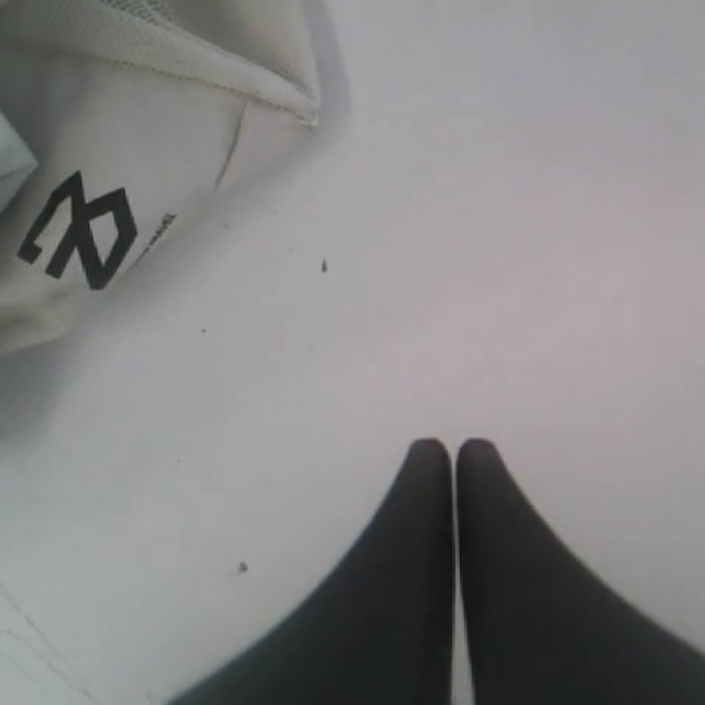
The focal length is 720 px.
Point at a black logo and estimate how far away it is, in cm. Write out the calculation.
Pixel: (77, 226)
Opposite edges: (56, 278), (108, 192)
Apparent span = sqrt((108 - 56)^2 + (278 - 192)^2) = 100 px
True span ≈ 3.3 cm
Distance from the camera = focal length * true span / apparent span = 720 * 3.3 / 100 = 23.8 cm
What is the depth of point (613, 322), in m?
0.290
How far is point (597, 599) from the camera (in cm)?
7.4
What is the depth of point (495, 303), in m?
0.290
